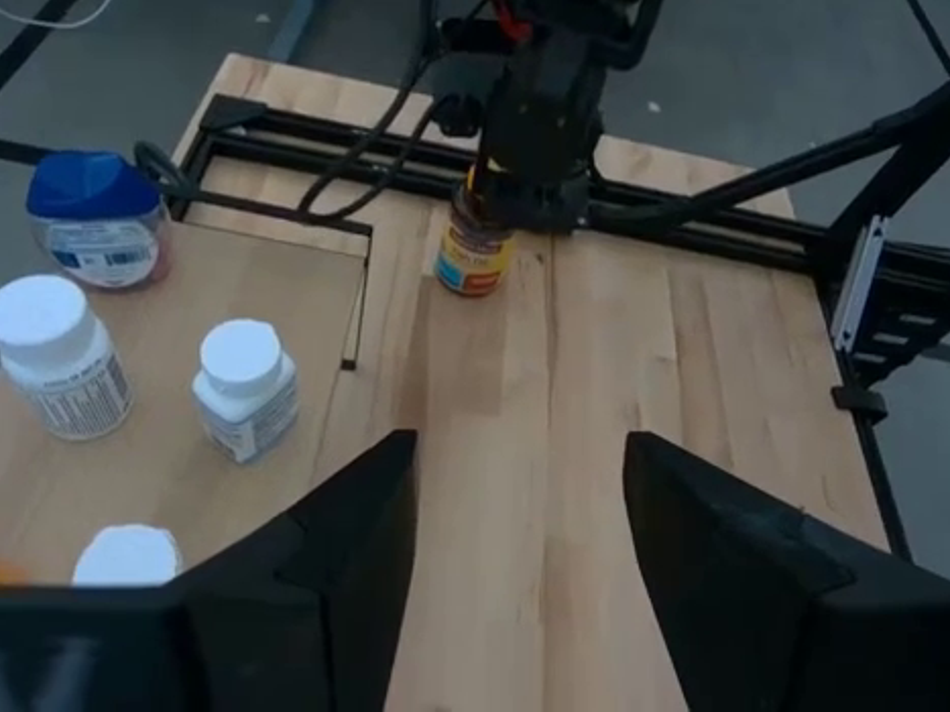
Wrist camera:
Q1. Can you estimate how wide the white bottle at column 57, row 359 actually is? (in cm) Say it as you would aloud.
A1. Five centimetres

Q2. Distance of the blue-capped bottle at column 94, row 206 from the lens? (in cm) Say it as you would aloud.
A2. Thirty-seven centimetres

